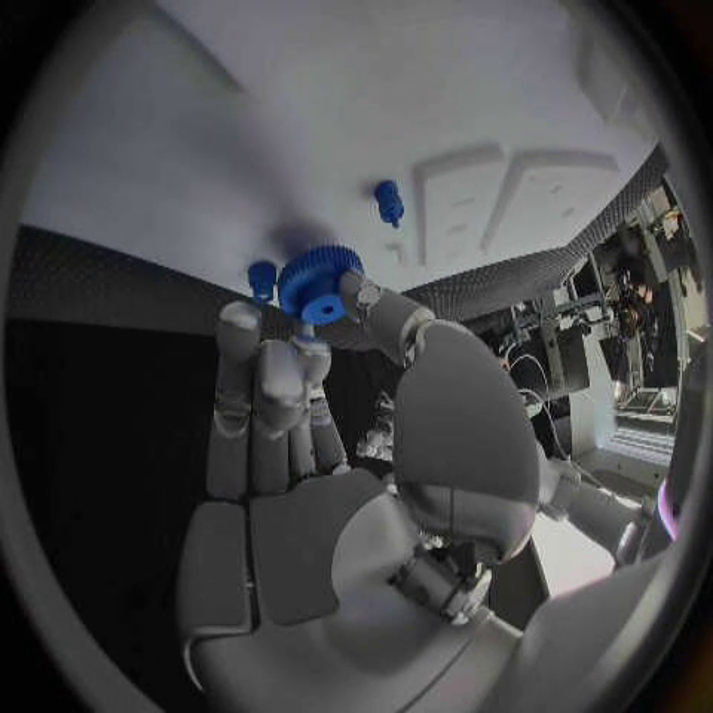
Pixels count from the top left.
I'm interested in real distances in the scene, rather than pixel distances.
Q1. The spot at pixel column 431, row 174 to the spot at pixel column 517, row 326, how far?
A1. 113.6 centimeters

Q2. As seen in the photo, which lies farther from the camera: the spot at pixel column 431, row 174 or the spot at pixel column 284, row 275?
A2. the spot at pixel column 284, row 275

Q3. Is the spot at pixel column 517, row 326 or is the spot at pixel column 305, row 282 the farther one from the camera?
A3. the spot at pixel column 517, row 326

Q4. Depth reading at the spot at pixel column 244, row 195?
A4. 8.0 centimeters

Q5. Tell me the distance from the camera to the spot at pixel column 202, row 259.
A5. 10.9 centimeters

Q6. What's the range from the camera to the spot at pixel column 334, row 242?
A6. 13.7 centimeters

